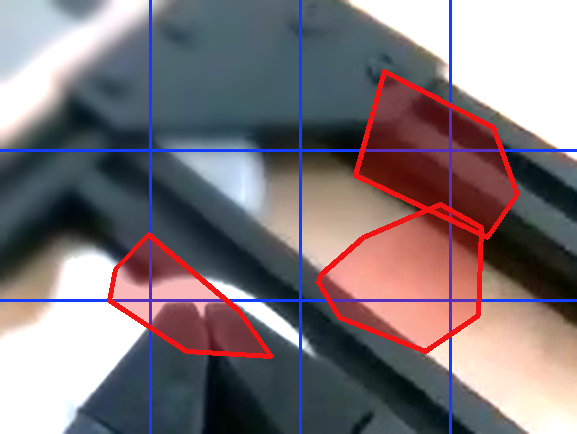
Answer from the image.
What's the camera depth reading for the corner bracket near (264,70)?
In camera coordinates, the corner bracket near (264,70) has a depth of 189mm.
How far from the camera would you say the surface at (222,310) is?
The depth of the surface at (222,310) is 105mm.
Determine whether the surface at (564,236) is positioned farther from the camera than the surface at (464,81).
No.
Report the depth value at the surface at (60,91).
From the viewpoint of this photo, the surface at (60,91) is 185mm away.
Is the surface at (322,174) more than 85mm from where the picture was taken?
Yes.
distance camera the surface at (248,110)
From the viewpoint of this photo, the surface at (248,110) is 183mm away.
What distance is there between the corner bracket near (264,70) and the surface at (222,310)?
The Euclidean distance from the corner bracket near (264,70) to the surface at (222,310) measures 95mm.
